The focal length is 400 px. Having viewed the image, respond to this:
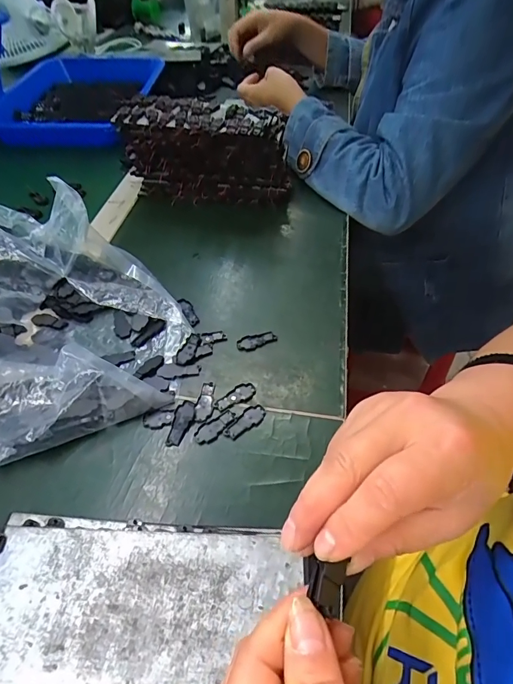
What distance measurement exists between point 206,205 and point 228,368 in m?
0.29

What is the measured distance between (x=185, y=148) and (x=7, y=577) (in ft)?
1.58

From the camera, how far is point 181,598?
0.744 ft

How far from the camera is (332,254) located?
0.49 metres

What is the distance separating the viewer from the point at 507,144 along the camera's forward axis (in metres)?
0.53

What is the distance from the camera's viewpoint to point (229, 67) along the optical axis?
100.8 cm

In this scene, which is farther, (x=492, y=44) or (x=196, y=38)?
(x=196, y=38)

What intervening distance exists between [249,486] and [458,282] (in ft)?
1.96

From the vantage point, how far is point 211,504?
296 mm

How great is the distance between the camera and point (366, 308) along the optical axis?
804 mm

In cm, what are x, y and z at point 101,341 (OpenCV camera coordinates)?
(-15.5, -0.1, 40.4)

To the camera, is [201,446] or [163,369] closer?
[201,446]

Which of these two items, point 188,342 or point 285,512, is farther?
point 188,342

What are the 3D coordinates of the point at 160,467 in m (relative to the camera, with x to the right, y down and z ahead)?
(-0.076, 0.099, 0.317)

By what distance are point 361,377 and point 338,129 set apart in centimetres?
89.9

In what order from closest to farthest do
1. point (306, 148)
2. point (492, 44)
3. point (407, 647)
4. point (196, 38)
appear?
point (407, 647), point (492, 44), point (306, 148), point (196, 38)

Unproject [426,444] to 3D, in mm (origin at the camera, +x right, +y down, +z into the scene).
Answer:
(72, 44, 171)

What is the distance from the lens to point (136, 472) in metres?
0.31

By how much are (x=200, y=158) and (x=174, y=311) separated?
23.9 cm

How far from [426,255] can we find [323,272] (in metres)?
0.30

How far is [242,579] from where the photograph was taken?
0.23 meters

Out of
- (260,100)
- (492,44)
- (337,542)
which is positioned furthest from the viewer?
(260,100)

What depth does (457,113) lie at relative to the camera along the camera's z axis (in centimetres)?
45.3
